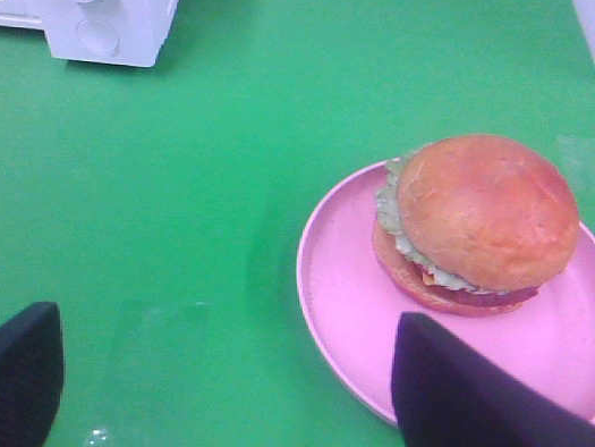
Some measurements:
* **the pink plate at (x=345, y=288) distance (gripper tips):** 27.3 cm.
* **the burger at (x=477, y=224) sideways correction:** Right 14.1 cm.
